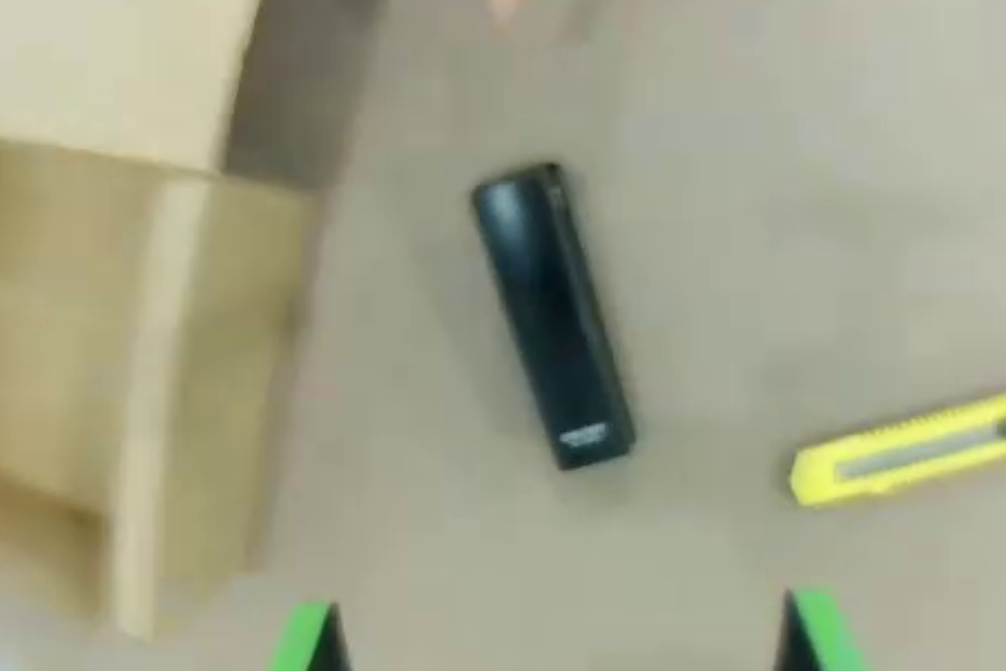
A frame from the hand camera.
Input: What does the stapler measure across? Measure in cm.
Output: 3.2
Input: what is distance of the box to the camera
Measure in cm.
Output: 28.1
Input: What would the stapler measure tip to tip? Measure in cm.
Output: 11.0
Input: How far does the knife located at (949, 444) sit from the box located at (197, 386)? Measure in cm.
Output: 30.0
